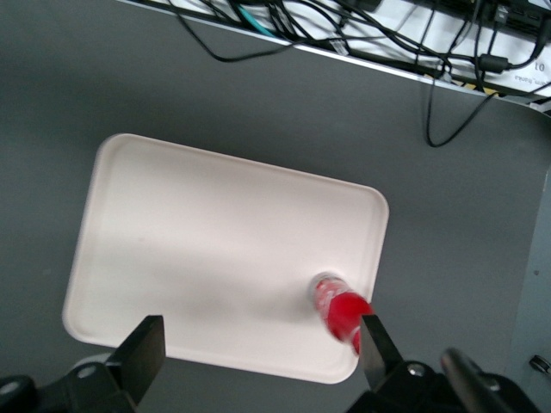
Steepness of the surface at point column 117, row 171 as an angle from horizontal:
0 degrees
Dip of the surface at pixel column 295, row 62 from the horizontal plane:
0 degrees
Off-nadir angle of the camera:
5 degrees
